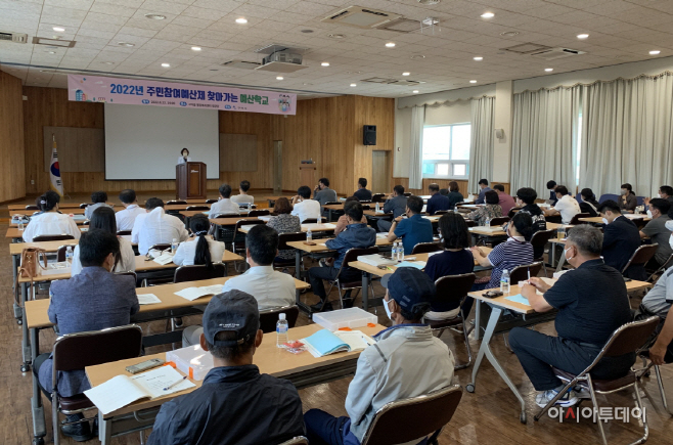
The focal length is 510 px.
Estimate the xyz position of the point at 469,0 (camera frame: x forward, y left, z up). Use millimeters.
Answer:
(6836, -1793, 2982)

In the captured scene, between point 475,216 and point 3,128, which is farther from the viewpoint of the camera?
point 3,128

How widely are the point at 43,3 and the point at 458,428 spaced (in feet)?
24.8

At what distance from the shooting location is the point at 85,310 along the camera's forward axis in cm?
280

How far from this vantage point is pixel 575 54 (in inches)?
405

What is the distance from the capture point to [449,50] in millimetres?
9961

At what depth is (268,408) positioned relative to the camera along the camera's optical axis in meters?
1.59

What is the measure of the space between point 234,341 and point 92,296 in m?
1.57

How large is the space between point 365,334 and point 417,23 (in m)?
6.38

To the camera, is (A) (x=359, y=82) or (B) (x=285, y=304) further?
(A) (x=359, y=82)

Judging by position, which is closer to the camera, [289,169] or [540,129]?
[540,129]

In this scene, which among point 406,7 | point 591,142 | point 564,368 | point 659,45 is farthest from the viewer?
point 591,142

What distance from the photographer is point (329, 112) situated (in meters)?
17.8

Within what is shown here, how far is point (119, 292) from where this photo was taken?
291 centimetres

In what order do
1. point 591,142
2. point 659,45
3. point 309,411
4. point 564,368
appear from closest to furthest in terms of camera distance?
point 309,411
point 564,368
point 659,45
point 591,142

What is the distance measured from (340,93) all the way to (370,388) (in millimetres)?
15510

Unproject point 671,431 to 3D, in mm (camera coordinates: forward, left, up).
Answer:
(3293, -2168, -1350)

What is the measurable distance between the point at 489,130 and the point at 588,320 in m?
12.4

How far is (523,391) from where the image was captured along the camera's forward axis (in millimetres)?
3854

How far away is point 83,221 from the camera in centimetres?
756

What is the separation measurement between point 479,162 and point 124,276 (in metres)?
13.4

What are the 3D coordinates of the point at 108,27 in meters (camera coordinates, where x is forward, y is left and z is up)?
(8.33, 3.73, 3.20)

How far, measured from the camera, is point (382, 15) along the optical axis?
7520 millimetres
